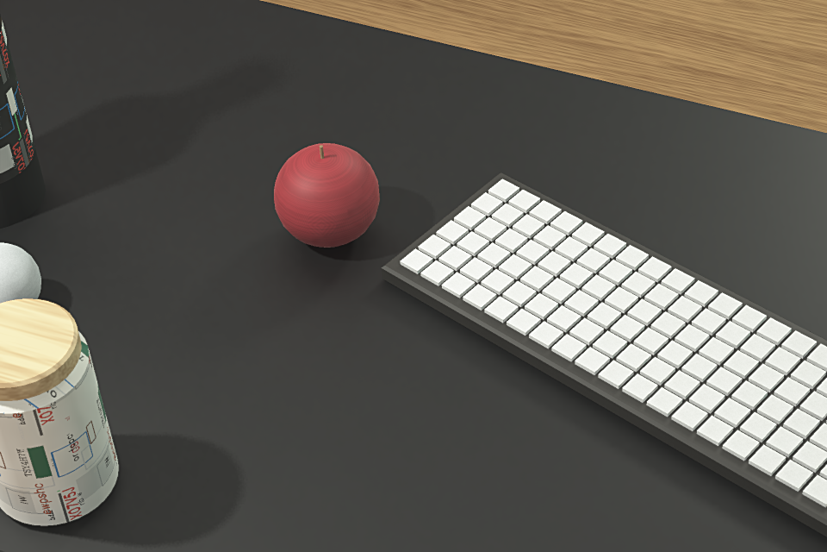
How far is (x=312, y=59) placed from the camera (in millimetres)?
1399

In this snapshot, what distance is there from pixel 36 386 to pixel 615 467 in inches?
14.01

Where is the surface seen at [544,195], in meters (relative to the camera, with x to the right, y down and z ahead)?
(0.094, -0.058, 1.241)

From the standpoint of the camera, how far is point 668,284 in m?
1.16

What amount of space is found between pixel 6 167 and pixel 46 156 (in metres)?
0.09

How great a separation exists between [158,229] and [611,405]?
36.7 cm

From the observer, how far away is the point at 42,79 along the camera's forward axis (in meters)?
1.40

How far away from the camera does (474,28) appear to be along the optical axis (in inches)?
114.82

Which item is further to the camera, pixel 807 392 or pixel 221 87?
pixel 221 87

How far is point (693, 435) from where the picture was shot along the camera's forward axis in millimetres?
1069

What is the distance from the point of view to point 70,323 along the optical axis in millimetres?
1007

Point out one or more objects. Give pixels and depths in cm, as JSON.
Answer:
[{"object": "keyboard", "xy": [635, 337], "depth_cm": 113.3}]

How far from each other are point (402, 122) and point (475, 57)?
0.322 ft

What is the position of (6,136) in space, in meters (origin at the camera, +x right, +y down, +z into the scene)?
(-0.288, -0.099, 1.224)

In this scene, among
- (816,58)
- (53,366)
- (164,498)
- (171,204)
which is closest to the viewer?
(53,366)

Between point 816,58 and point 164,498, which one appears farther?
point 816,58

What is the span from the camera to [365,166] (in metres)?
1.21

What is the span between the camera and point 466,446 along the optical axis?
109.2 cm
